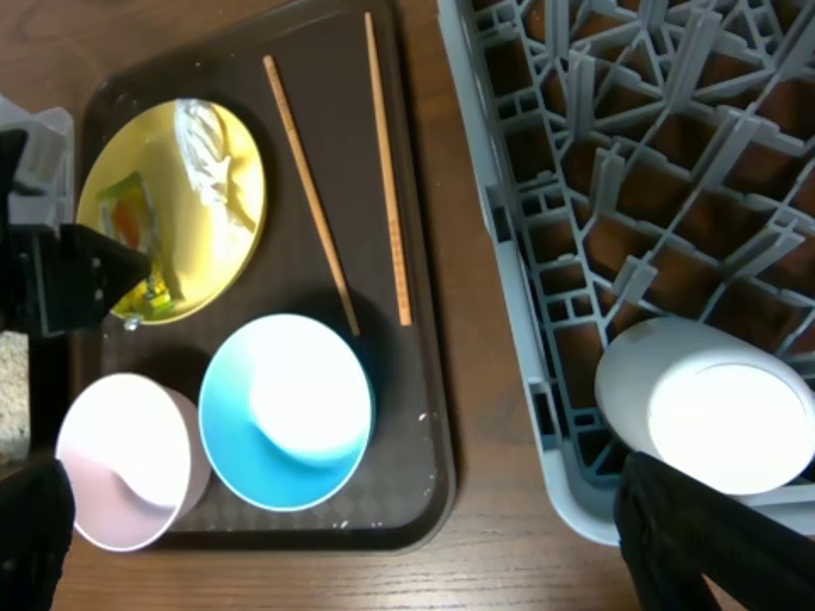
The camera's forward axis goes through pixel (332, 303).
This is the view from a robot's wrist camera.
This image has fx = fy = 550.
Question: Along the camera's axes (x right, y up, z backward), how many meters is the white cup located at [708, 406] from the gripper's fingertips in x, in y, and in z? Make each value positive if it lies on that axis's positive side of the fingertips.
Answer: [0.142, -0.004, -0.112]

